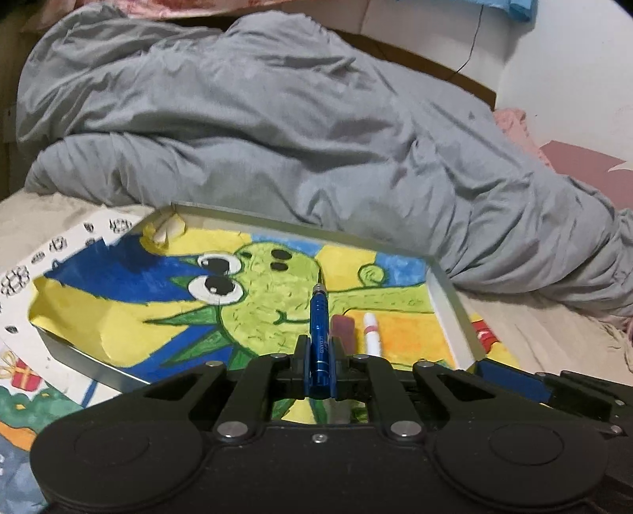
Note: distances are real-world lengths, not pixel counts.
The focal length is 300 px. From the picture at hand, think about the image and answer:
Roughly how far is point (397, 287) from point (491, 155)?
0.992ft

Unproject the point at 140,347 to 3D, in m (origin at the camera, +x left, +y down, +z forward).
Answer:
(0.135, 0.058, 0.189)

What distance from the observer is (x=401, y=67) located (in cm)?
70.6

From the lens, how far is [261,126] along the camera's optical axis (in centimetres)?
35.7

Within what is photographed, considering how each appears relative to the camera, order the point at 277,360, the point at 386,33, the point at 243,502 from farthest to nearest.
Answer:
the point at 386,33 > the point at 277,360 > the point at 243,502

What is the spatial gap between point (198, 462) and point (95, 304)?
21.4cm

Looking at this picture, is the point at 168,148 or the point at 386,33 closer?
the point at 168,148

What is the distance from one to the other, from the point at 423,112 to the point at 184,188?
47.7 centimetres

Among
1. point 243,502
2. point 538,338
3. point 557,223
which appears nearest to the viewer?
point 243,502

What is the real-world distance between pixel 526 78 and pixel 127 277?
61.72 inches

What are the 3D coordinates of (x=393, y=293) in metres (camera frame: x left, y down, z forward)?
(-0.084, 0.025, 0.330)

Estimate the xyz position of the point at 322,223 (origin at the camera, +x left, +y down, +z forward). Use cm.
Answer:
(-0.3, -6.0, 36.6)

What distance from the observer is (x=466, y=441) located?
0.164 ft

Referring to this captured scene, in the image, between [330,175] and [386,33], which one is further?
[386,33]

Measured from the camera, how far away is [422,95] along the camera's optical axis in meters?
0.557

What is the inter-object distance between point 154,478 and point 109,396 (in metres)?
0.169

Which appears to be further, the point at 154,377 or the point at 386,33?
the point at 386,33

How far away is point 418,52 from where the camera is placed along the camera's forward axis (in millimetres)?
953

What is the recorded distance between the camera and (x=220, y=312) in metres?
0.251

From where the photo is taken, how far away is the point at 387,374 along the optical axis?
0.089 meters

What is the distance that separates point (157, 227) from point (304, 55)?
39.8 centimetres

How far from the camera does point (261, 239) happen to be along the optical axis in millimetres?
362

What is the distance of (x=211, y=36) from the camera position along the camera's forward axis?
49.1cm
